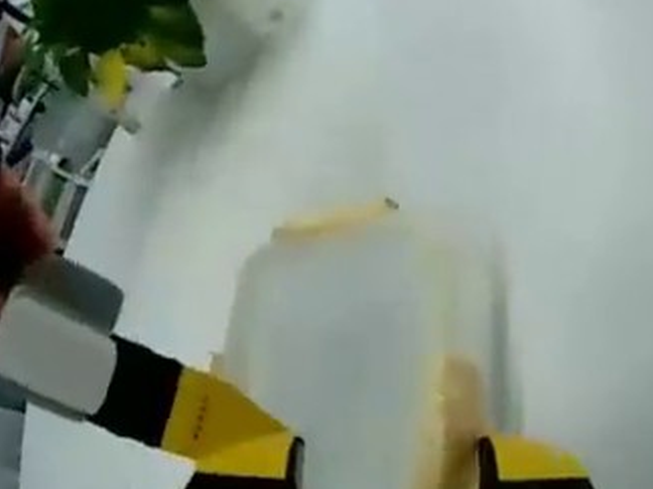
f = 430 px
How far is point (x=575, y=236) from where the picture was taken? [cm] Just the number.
17.3
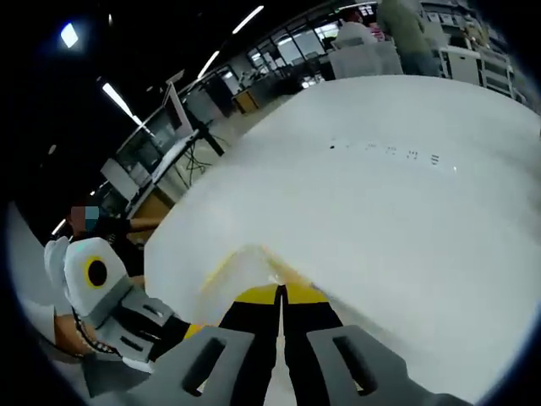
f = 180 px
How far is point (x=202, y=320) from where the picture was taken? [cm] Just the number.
23.1
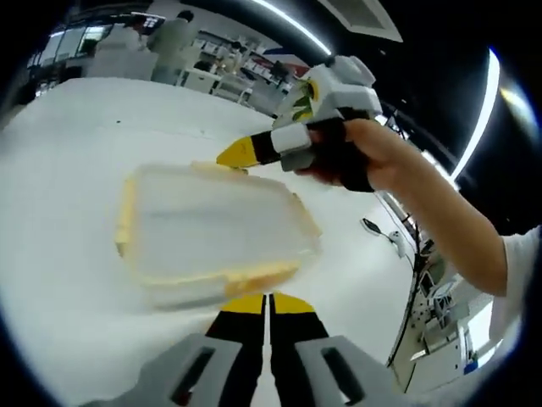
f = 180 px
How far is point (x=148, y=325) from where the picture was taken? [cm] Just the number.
9.6
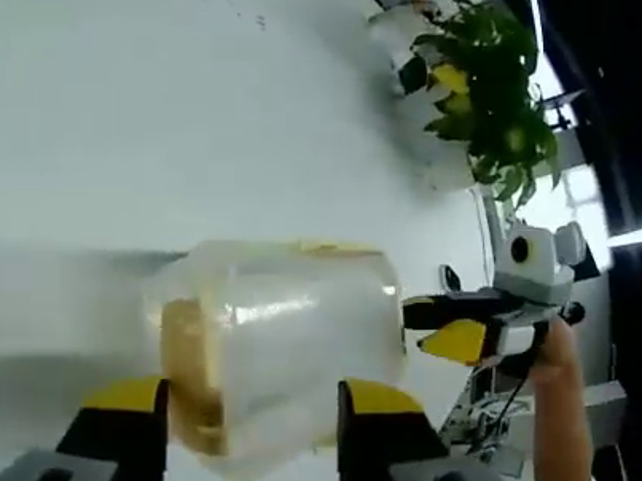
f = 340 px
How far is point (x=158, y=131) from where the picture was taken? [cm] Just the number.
18.9
